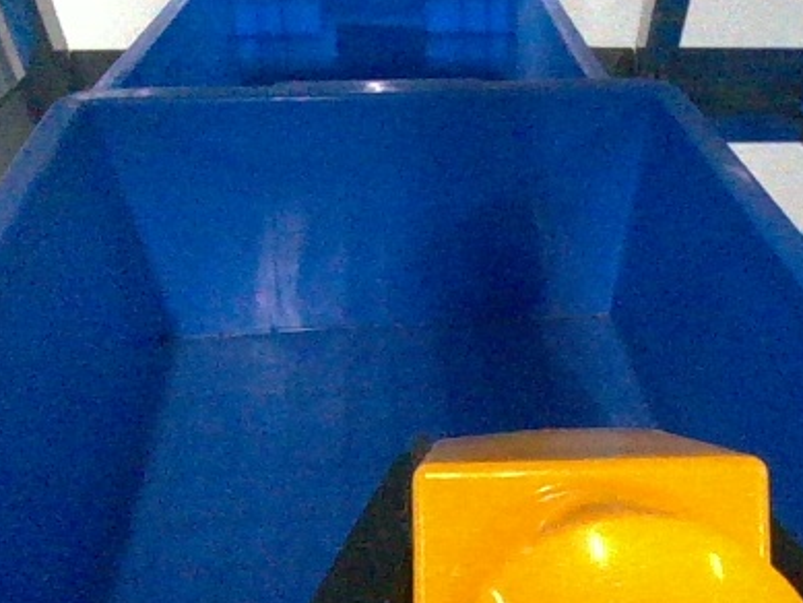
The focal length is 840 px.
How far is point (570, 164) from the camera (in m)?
0.52
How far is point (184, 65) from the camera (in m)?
0.70
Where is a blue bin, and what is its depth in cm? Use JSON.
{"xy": [254, 21], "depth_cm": 87.7}
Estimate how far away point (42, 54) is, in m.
0.87
